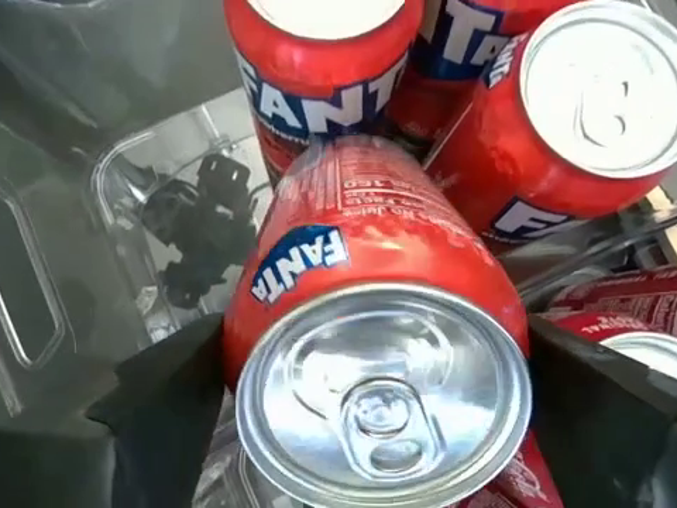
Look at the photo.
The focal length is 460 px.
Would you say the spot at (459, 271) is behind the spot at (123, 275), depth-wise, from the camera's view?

no

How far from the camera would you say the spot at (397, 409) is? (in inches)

3.2 in

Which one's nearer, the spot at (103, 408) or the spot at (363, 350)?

the spot at (103, 408)

